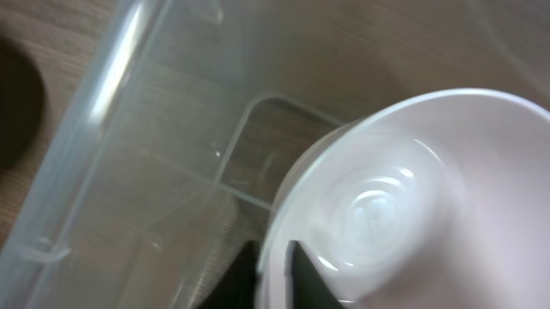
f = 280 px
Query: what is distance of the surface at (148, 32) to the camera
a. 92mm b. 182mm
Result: b. 182mm
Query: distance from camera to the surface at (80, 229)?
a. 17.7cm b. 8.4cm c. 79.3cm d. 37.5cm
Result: a. 17.7cm
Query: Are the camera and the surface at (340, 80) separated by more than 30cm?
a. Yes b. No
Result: b. No
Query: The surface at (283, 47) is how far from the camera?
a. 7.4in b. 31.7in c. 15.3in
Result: a. 7.4in
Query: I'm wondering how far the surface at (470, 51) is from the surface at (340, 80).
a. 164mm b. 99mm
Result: b. 99mm
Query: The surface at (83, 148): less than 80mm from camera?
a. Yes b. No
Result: b. No
